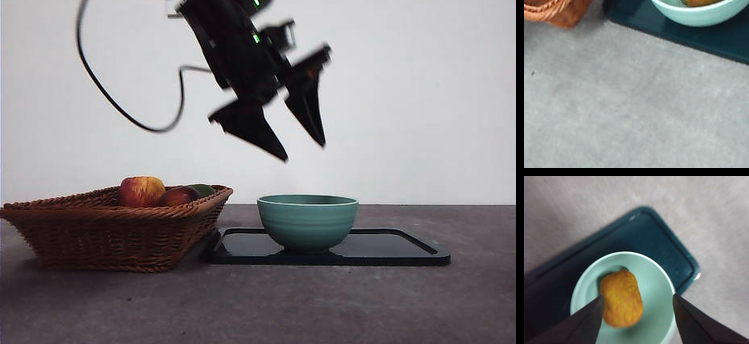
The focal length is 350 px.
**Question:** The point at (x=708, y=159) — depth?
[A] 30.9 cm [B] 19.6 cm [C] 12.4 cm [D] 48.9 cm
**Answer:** A

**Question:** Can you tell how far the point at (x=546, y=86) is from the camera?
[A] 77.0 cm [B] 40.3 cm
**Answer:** B

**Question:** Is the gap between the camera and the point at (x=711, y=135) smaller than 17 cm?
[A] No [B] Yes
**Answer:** A

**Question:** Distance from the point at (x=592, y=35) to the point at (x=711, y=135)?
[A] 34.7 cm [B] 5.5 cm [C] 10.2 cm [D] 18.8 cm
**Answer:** D

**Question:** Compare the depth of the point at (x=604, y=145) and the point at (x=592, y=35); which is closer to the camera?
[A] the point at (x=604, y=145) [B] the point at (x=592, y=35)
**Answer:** A

